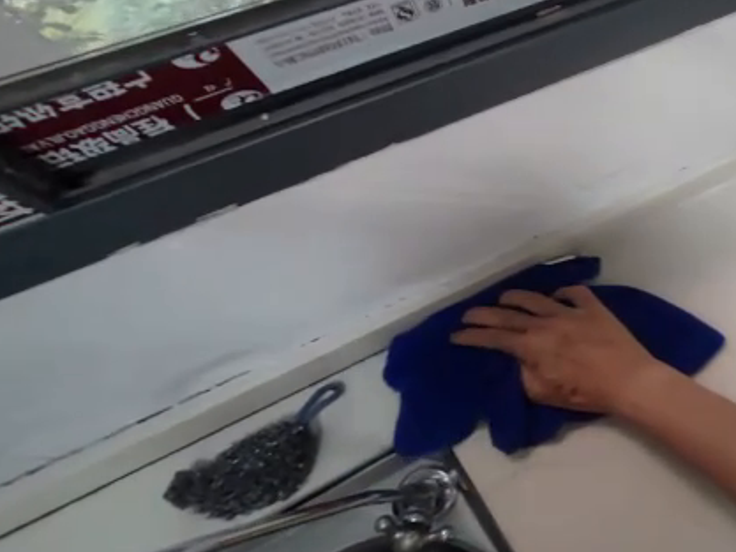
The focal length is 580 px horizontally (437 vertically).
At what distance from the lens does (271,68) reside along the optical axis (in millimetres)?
288

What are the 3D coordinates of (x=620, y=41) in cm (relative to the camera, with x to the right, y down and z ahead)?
(12.9, -16.7, 27.1)

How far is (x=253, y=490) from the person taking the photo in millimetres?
455

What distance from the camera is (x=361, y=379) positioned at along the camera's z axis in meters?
0.50

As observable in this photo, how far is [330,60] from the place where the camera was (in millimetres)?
290

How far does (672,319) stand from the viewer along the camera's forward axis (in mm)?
424

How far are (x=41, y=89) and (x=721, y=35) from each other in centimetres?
42.1

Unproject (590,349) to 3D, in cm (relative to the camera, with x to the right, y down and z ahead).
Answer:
(14.8, 7.0, 39.0)

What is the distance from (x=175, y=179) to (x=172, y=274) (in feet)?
0.56

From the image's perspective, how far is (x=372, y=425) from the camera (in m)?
0.48

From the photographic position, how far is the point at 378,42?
0.28 metres

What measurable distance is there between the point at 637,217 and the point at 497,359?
0.19 metres

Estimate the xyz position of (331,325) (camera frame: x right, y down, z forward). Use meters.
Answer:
(-0.021, 0.046, 0.479)

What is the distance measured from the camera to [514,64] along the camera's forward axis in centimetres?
27.7

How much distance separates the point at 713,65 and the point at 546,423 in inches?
15.09

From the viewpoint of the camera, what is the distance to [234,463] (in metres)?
0.47
